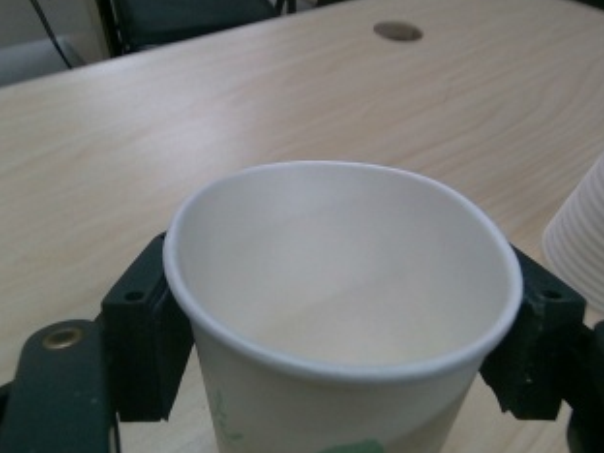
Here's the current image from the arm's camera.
[request] Give me the depth of the spot at 268,74. (Unit: millimetres)
[reply] Maybe 342 millimetres.
[request] Which of these two is further from the camera: the single white paper cup @ 343,304, the spot at 242,349?
[reply] My answer is the single white paper cup @ 343,304.
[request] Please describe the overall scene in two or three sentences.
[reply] A light wood-grain table fills most of the view, with a white paper cup bearing green markings situated between the dark jaws of a gripper in the foreground. A white, ridged object is partly visible at the right edge, and a round hole can be seen in the tabletop near the top. Beyond the far edge of the table, part of a dark chair is visible.
[request] How far from the single white paper cup @ 343,304 is the spot at 459,184 in millimetres?
[reply] Estimated: 189 millimetres.
[request] Find the distance between the spot at 99,362 and the spot at 550,291. (Unit: millimetres)
[reply] It's about 72 millimetres.
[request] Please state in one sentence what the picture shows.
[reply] The picture shows a gripper with dark jaws positioned on either side of a white paper cup above a light wood-grain table.
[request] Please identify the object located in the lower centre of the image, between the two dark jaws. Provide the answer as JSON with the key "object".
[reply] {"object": "white paper cup"}
